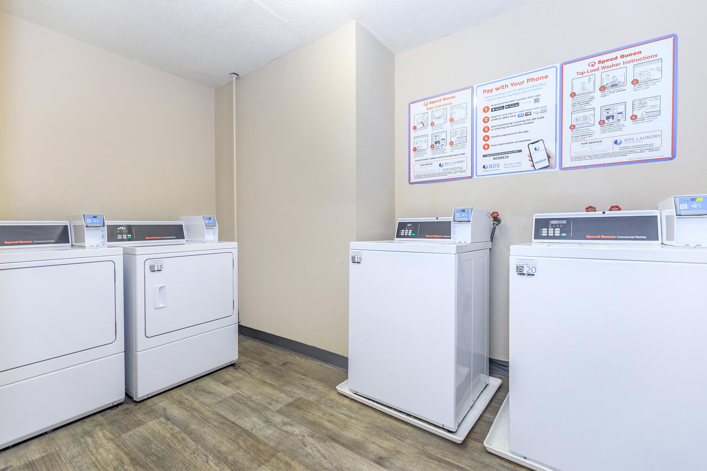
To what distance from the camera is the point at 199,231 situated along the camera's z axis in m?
2.43

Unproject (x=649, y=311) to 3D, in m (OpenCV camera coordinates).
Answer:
(1.01, 0.26, 1.10)

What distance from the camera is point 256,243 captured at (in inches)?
111

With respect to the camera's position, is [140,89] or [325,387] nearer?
[325,387]

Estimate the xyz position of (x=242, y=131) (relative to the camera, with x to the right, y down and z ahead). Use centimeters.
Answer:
(-101, -95, 292)

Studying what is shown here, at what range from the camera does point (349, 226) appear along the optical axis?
2.19 m

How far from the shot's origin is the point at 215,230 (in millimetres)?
2424

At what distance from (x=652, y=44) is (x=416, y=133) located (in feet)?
4.39

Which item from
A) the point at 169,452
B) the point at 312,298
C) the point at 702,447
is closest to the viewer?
the point at 702,447

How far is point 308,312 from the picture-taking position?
8.03ft

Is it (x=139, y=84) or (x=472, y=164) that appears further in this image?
(x=139, y=84)

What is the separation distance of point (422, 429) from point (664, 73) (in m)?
2.18

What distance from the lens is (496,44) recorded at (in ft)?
6.84

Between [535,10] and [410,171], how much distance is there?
122cm

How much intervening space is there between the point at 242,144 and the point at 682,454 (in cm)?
320

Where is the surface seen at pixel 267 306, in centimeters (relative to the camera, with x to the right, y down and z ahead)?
(-73, 60, 274)

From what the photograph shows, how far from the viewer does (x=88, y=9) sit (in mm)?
2033

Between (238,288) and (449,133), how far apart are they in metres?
2.24

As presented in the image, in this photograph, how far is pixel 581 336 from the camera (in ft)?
3.94

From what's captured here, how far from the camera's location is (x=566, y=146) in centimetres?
189

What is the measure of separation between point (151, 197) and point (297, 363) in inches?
73.6

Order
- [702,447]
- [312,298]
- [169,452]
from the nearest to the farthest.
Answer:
1. [702,447]
2. [169,452]
3. [312,298]
